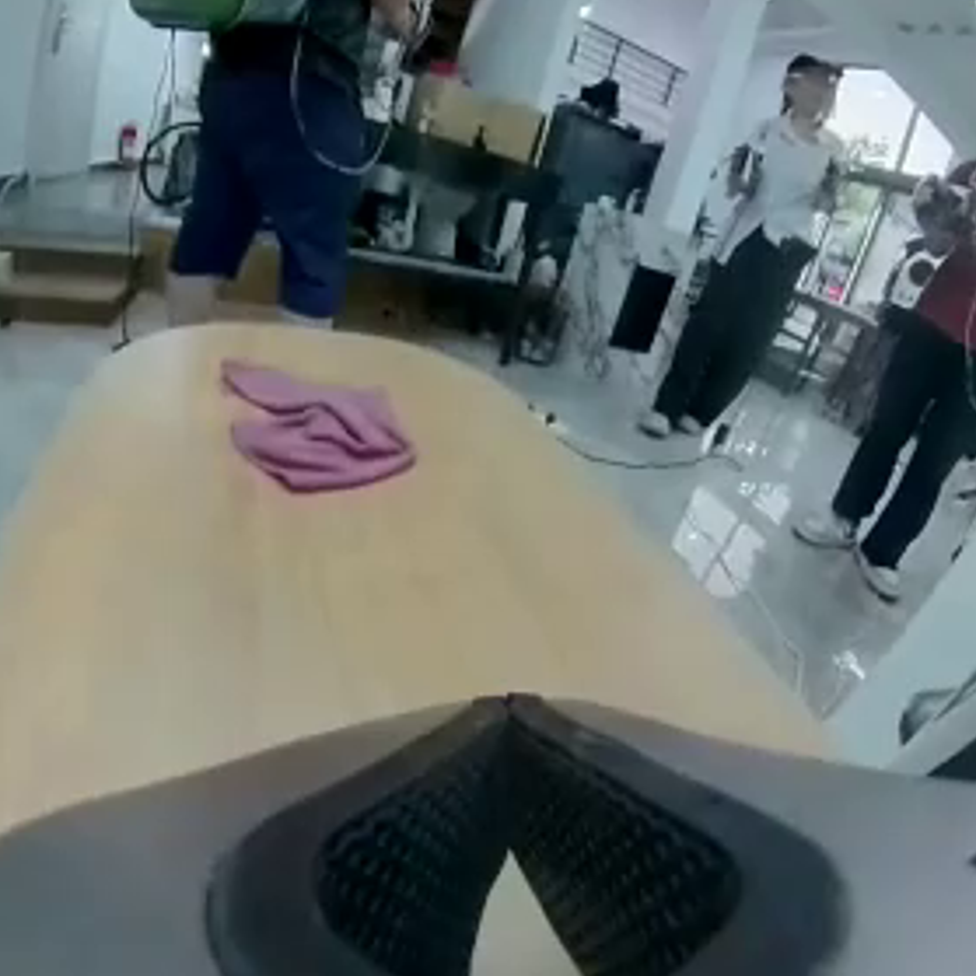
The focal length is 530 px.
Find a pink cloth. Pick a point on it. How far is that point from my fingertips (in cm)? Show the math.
Where the fingertips would meet: at (534, 687), depth: about 11.0 cm
Pink cloth: at (327, 439), depth: about 43.8 cm
Ahead = object depth - fingertip depth = 43.8 - 11.0 = 32.8 cm
Right of the fingertips: about -15.4 cm
Down from the fingertips: about -5.8 cm
Total distance = sqrt(ahead^2 + right^2 + down^2) = sqrt(32.8^2 + (-15.4)^2 + (-5.8)^2) = 36.7 cm
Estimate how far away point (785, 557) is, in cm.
146.9
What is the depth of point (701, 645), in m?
0.354
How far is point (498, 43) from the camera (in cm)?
272.3
